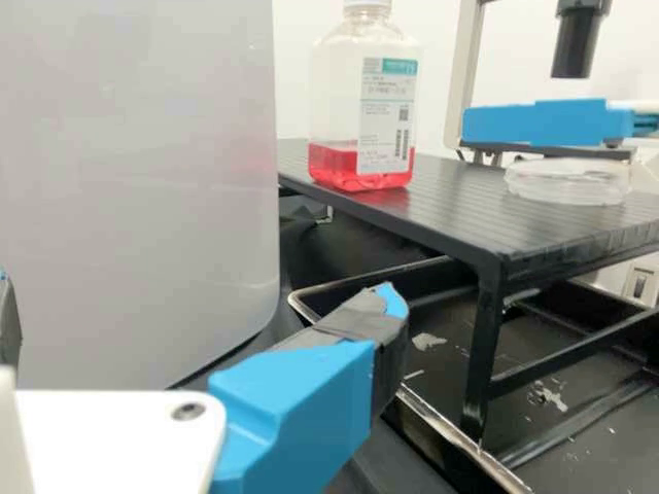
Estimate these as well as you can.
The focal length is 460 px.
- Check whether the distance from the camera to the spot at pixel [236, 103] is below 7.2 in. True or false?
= False.
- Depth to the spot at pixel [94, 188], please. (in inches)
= 10.9
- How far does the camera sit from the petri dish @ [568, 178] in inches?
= 13.5
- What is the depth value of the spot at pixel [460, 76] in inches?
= 25.1
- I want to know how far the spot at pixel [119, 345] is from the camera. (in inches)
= 12.4
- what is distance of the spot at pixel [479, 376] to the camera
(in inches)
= 10.2
